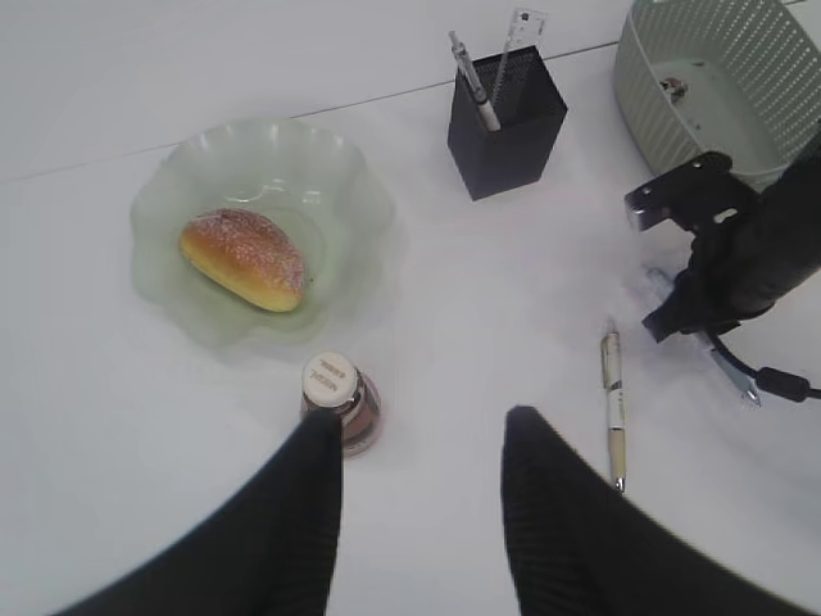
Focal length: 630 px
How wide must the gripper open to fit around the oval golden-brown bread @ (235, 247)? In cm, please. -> 6.6 cm
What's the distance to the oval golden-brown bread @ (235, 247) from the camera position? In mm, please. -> 509 mm
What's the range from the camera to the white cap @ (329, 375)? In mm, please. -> 368 mm
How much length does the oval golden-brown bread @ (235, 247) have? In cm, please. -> 10.7 cm
